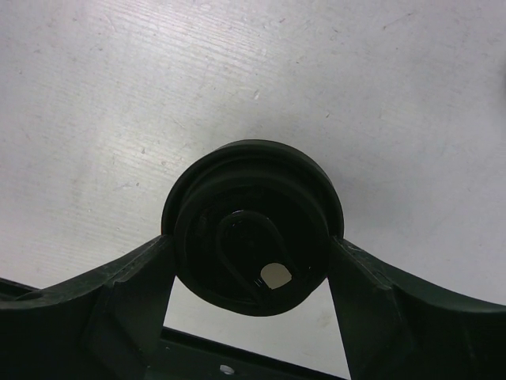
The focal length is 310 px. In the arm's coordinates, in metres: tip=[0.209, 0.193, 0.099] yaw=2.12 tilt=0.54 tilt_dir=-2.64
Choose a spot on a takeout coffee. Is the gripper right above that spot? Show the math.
Takeout coffee: pixel (251, 199)
Going straight down, the gripper lands at: (245, 228)
Gap right in the picture ≈ 0.003 m
Gap up in the picture ≈ 0.018 m
Picture right, in the arm's axes = (cos(yaw), sin(yaw)) = (cos(2.12), sin(2.12)) = (-0.522, 0.853)
Picture up, in the arm's axes = (-sin(yaw), cos(yaw)) = (-0.853, -0.522)
Move = gap right · picture right + gap up · picture up = 0.003 · (-0.522, 0.853) + 0.018 · (-0.853, -0.522) = (-0.017, -0.007) m
Goal = tip + move = (0.209, 0.193) + (-0.017, -0.007) = (0.192, 0.186) m
Distance to move = √((-0.017)² + (-0.007)²) = 0.018 m
Lined up (within 0.02 m)? 0.018 < 0.02, so yes
